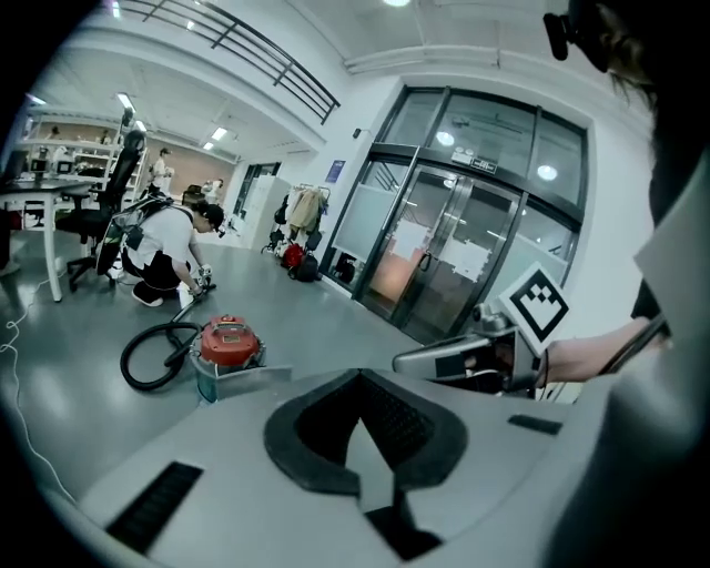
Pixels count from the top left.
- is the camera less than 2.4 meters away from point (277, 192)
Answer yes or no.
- No
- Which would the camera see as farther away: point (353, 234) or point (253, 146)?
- That would be point (253, 146).
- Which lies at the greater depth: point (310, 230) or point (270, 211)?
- Point (270, 211), it's more distant.
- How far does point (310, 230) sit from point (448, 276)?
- Just about 2.19 meters.
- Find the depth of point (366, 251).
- The depth is 2.78 meters.
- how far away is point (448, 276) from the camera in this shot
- I'd say 2.12 meters.
